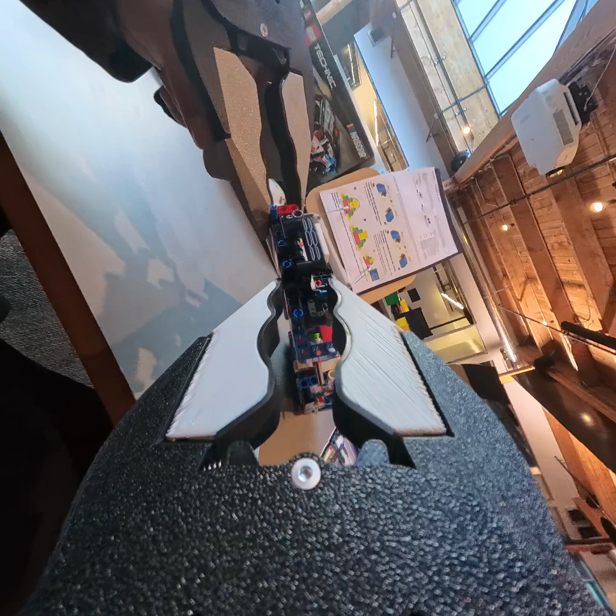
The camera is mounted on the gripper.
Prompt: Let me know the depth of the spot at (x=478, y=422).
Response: around 0.07 m

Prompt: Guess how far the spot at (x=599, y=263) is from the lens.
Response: around 3.54 m

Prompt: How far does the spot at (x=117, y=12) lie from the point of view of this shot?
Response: around 0.16 m

